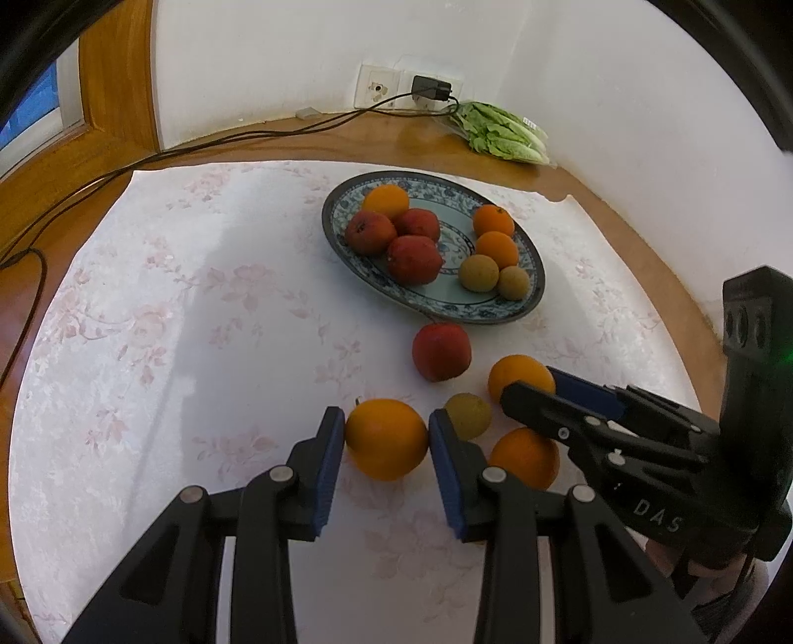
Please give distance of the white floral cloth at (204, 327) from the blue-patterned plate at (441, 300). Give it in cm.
14.4 cm
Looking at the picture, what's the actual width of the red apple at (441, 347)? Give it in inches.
1.2 in
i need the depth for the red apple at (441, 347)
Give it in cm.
14.6 cm
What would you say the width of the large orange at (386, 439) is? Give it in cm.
3.2 cm
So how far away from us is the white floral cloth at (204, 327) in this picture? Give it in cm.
15.1 cm
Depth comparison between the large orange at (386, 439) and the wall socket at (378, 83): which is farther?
the wall socket
